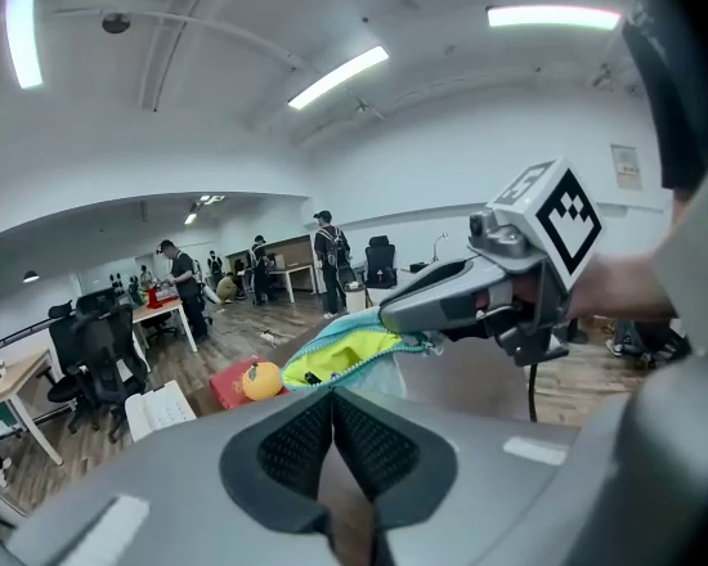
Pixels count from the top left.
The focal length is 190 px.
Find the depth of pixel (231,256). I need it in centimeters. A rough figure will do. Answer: Approx. 534 centimeters
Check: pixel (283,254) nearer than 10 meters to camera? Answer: Yes
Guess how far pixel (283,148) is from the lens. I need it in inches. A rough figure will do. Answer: Approx. 123 inches
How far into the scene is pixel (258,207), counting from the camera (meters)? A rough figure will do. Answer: Approx. 4.72 meters
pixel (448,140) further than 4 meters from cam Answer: No
